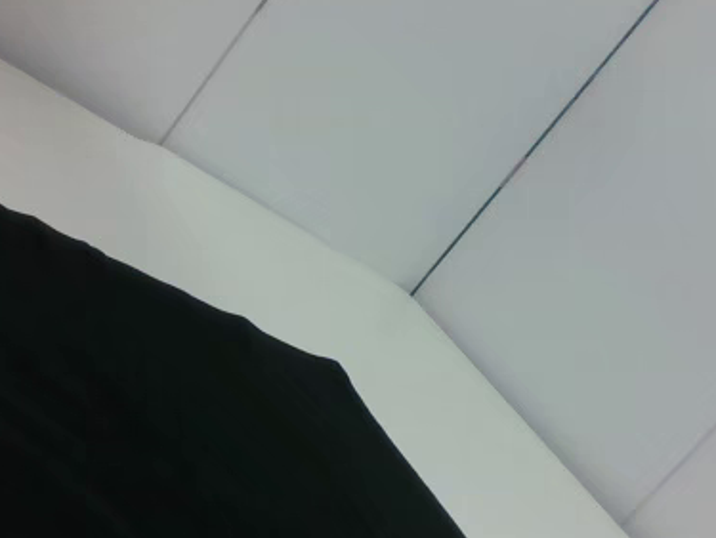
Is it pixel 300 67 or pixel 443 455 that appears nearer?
pixel 443 455

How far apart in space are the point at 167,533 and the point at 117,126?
631 mm

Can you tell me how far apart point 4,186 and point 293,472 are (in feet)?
0.820

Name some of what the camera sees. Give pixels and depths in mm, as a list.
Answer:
- table [293,266]: 1030 mm
- shirt [44,533]: 407 mm

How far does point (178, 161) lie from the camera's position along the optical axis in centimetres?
106.4

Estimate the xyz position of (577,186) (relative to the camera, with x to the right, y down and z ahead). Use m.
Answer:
(0.228, -0.086, 1.233)

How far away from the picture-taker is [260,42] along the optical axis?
41.97 inches

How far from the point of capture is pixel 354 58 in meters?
1.121

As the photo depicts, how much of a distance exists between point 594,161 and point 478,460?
433 mm

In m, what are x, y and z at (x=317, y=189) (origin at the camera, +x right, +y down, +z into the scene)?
(-0.041, -0.080, 1.185)

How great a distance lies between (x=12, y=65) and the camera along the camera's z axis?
3.140ft

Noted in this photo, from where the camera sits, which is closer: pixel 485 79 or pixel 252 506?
pixel 252 506

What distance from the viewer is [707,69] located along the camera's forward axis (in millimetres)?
1170

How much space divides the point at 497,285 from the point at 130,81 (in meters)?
0.459

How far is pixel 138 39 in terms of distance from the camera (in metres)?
1.006

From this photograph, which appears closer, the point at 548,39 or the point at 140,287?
the point at 140,287

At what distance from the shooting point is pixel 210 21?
3.385 ft

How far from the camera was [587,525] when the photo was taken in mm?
980
